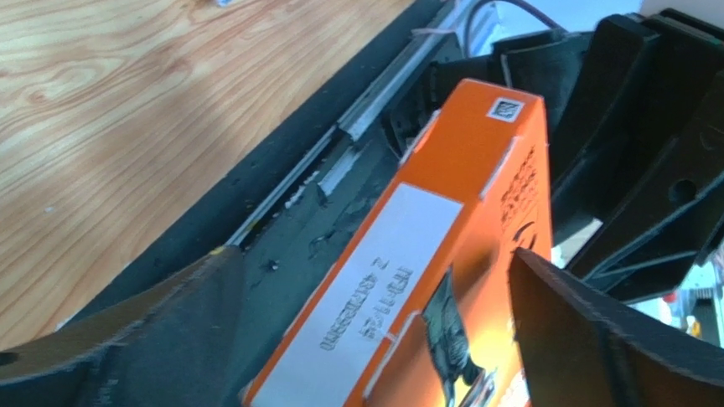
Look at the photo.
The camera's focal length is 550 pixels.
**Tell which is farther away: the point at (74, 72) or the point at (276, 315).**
the point at (276, 315)

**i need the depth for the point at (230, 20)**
11.6 in

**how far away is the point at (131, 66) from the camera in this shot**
9.4 in

